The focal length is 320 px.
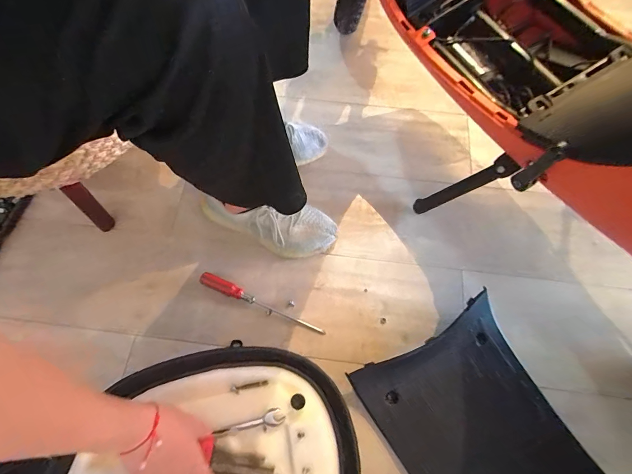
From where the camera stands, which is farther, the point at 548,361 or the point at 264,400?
the point at 548,361

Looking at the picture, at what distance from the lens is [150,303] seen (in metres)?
0.627

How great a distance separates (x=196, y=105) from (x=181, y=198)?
287mm

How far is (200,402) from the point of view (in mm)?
482

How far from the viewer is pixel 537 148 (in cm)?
44.1

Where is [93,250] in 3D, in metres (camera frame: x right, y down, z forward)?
(-0.460, 0.028, 0.673)

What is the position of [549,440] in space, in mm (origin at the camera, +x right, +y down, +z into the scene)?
(376, 328, 524)

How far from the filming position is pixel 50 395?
0.875 ft

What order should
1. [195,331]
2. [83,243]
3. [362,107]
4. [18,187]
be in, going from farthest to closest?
[362,107] → [83,243] → [195,331] → [18,187]

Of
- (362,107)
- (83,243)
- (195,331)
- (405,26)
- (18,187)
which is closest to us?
(18,187)

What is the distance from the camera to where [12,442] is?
0.235 metres

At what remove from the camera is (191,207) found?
68.7 cm

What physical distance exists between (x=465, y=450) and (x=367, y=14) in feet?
3.374

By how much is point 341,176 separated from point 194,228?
33.7cm

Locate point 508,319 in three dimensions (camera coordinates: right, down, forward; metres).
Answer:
(0.364, 0.156, 0.614)

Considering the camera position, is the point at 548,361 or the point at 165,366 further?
the point at 548,361

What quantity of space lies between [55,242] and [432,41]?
0.819 metres

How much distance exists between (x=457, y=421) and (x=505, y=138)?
0.469 metres

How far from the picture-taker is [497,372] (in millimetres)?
568

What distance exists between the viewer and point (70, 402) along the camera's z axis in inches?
11.11

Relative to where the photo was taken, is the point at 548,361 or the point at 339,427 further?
the point at 548,361

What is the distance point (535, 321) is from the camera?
60.6cm

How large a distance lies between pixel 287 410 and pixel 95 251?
51.0 centimetres
